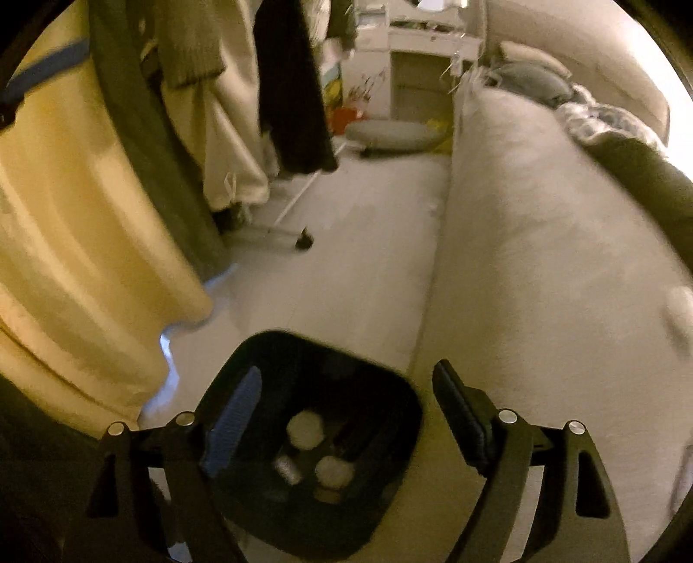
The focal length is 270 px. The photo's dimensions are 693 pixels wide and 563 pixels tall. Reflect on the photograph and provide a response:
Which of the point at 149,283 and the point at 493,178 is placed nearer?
the point at 493,178

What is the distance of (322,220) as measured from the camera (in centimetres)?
84.8

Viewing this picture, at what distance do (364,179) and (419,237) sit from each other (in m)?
0.389

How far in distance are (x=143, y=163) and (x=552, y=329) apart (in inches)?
25.21

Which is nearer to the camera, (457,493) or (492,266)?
(457,493)

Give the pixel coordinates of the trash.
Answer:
(334, 472)

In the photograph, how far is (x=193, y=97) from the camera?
296 millimetres

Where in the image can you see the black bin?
(390, 390)

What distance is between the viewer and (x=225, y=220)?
0.748 m

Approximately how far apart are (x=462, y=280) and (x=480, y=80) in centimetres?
108.3

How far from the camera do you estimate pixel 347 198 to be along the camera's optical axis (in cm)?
92.1

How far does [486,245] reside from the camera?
22.8 cm

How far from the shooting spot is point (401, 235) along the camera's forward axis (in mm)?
782

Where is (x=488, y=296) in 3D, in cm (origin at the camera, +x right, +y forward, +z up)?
(11.1, 18.6, -0.4)

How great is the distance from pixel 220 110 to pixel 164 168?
0.638ft

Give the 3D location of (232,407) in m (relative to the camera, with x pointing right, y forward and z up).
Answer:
(-0.038, 0.078, -0.039)

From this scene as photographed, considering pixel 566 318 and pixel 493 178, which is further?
pixel 493 178

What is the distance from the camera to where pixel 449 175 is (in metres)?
1.002

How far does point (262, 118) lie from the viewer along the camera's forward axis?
42.2cm
